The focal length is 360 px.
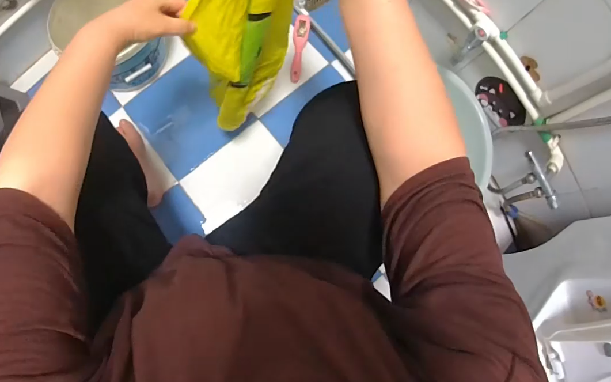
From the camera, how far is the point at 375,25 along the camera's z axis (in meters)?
0.303

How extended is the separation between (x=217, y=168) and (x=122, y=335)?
0.597m

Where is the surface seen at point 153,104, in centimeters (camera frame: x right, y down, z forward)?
(-39.5, -22.9, 85.3)

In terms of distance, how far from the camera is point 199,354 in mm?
227

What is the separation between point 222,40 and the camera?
0.420 metres

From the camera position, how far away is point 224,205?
0.830 m

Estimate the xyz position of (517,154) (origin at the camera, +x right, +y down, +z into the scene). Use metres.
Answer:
(0.534, -0.075, 0.761)

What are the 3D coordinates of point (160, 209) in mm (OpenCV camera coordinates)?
(-340, 47, 790)

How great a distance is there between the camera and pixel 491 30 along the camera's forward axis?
0.589m

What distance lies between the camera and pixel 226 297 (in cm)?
28.6

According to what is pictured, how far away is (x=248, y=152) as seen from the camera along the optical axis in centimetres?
84.2

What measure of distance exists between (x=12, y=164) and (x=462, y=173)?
415 mm

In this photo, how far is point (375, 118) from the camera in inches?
13.76

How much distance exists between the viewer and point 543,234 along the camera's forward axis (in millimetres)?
746
